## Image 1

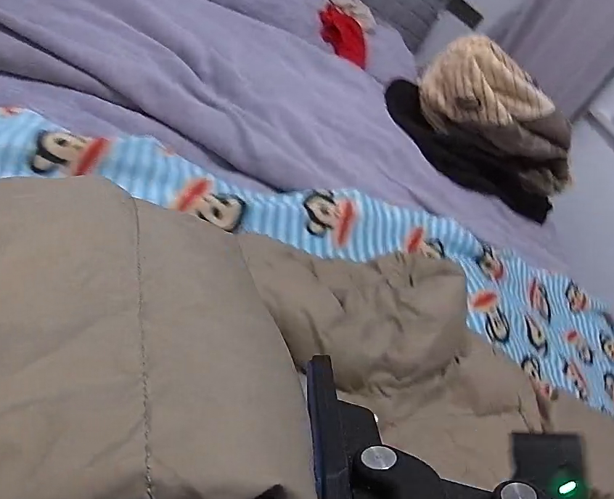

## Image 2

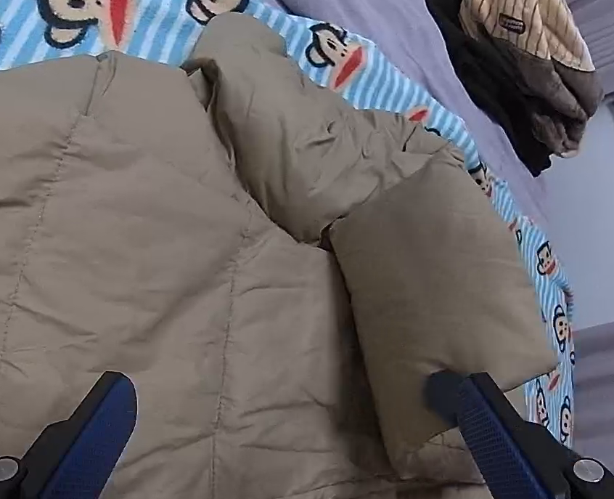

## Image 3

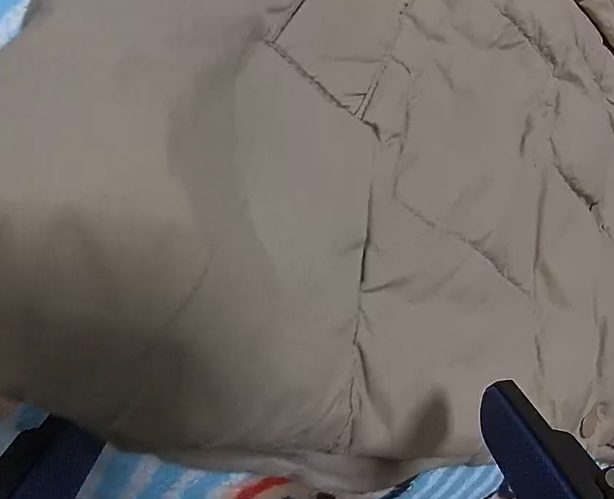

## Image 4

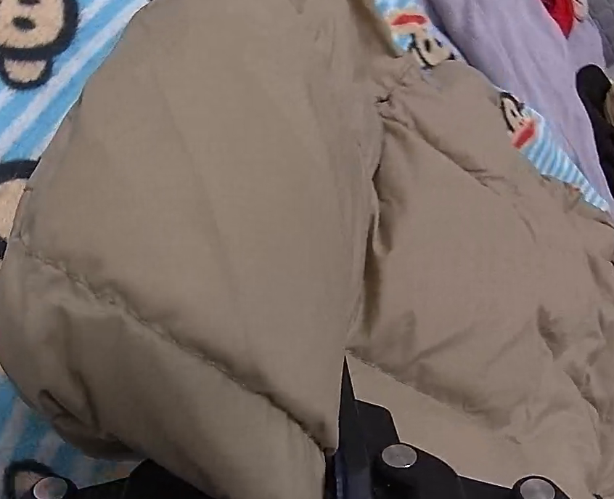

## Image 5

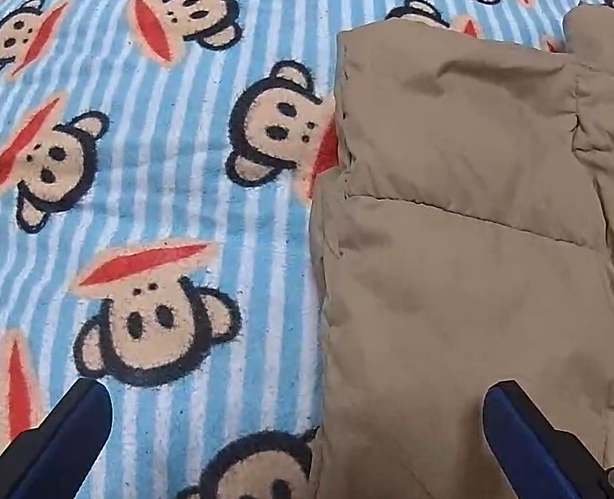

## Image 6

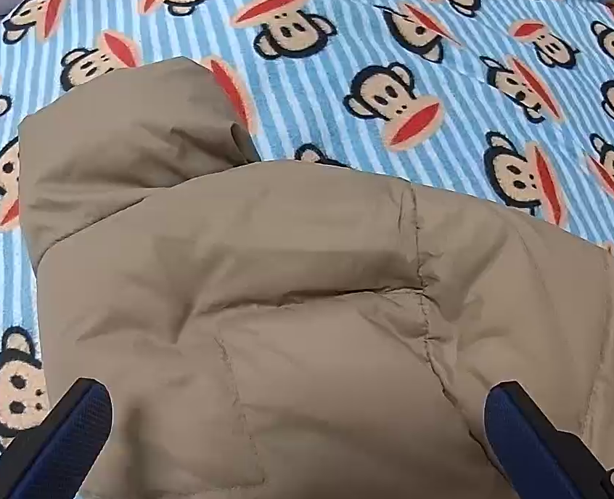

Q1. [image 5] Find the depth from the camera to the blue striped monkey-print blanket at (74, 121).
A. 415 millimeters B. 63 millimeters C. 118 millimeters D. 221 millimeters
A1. D

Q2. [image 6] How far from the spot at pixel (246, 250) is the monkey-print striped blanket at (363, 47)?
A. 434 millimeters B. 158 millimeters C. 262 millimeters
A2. C

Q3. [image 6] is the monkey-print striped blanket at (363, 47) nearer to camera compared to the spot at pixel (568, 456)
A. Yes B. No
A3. B

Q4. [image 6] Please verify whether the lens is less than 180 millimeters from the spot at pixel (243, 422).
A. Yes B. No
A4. A

